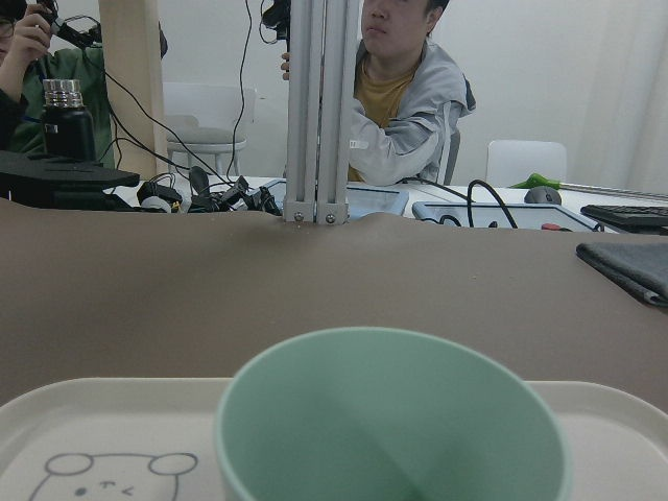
camera-to-point (135, 474) distance: 19.4 cm
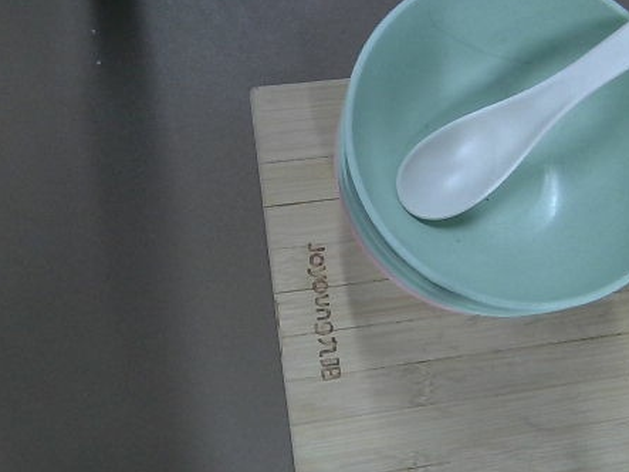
camera-to-point (447, 300) distance: 25.3 cm
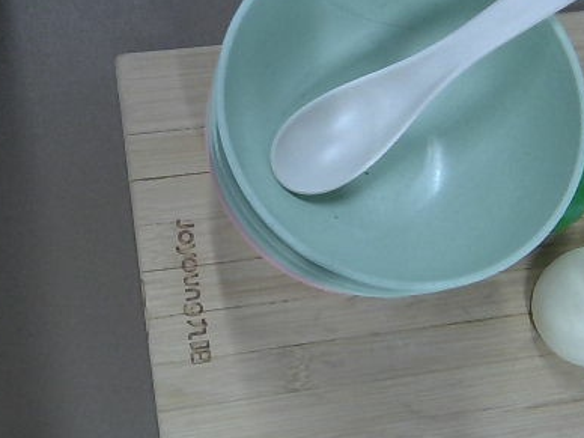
camera-to-point (173, 352) distance: 33.2 cm
